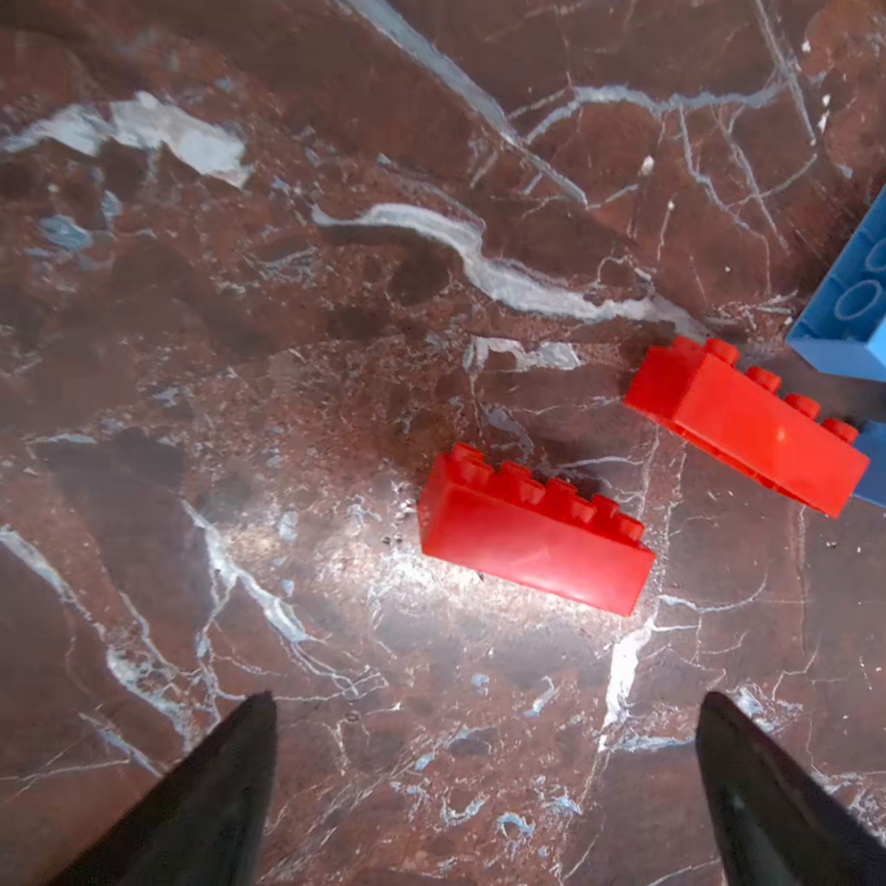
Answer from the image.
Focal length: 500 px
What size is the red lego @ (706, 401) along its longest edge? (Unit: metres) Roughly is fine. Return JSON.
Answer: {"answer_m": 0.07}
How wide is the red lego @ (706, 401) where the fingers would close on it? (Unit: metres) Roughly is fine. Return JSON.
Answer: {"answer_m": 0.03}
